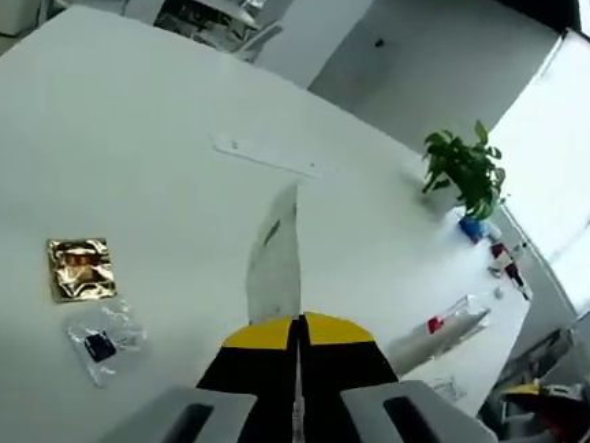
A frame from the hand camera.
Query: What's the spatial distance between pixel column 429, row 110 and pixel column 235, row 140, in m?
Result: 2.600 meters
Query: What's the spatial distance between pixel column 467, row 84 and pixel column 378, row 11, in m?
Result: 1.694 meters
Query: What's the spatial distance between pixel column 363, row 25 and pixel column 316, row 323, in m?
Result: 4.032 meters
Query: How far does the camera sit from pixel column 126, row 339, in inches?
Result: 7.8 inches
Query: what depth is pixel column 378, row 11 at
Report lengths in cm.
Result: 288.8 centimeters
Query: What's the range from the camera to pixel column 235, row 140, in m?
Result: 0.505 meters
